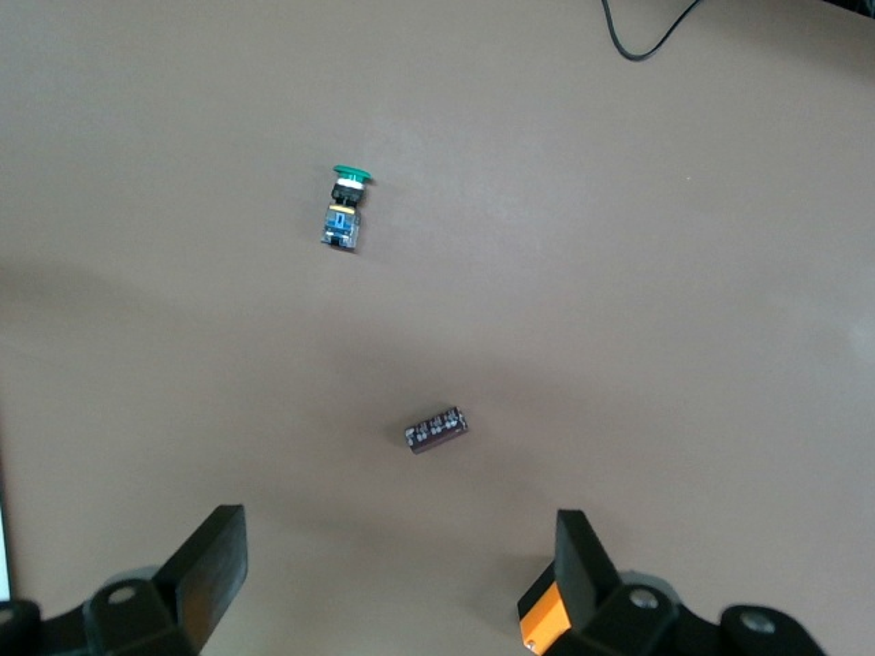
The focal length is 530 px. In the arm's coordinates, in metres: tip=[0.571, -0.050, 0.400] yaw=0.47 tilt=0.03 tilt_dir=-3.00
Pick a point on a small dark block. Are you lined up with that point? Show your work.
Small dark block: at (438, 429)
Spot straight below the gripper: (439, 346)
Error right in the picture ≈ -0.002 m
Error up in the picture ≈ -0.085 m
Picture right, in the arm's axes = (cos(yaw), sin(yaw)) = (cos(0.47), sin(0.47)) = (0.892, 0.453)
Picture up, in the arm's axes = (-sin(yaw), cos(yaw)) = (-0.453, 0.892)
Move = error right × picture right + error up × picture up = -0.002 × (0.892, 0.453) + (-0.085) × (-0.453, 0.892) = (0.037, -0.077) m
New position = tip + move = (0.571, -0.050) + (0.037, -0.077) = (0.608, -0.127) m
Distance to move = √(0.037² + (-0.077)²) = 0.085 m
Lined up (within 0.02 m)? 0.085 ≥ 0.02, so no
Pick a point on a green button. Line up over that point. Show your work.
Green button: at (342, 207)
Spot straight below the gripper: (439, 346)
Error right in the picture ≈ -0.091 m
Error up in the picture ≈ 0.143 m
Picture right, in the arm's axes = (cos(yaw), sin(yaw)) = (cos(0.47), sin(0.47)) = (0.892, 0.453)
Picture up, in the arm's axes = (-sin(yaw), cos(yaw)) = (-0.453, 0.892)
Move = error right × picture right + error up × picture up = -0.091 × (0.892, 0.453) + 0.143 × (-0.453, 0.892) = (-0.146, 0.086) m
New position = tip + move = (0.571, -0.050) + (-0.146, 0.086) = (0.425, 0.036) m
Distance to move = √((-0.146)² + 0.086²) = 0.169 m
Already lined up (within 0.02 m)? 0.169 ≥ 0.02, so no
